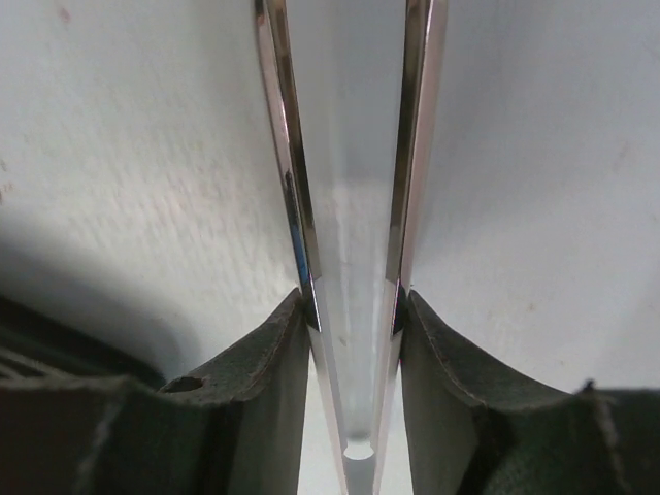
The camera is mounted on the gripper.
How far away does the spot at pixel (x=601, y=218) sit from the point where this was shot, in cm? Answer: 14.4 centimetres.
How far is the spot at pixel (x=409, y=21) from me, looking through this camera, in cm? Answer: 10.4 centimetres.
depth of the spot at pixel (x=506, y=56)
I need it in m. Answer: 0.109 metres.
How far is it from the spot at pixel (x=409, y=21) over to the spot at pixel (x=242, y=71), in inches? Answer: 1.7 inches.
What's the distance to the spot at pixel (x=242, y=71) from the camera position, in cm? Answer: 11.1 centimetres.
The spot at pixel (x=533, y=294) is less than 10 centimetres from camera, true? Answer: No.
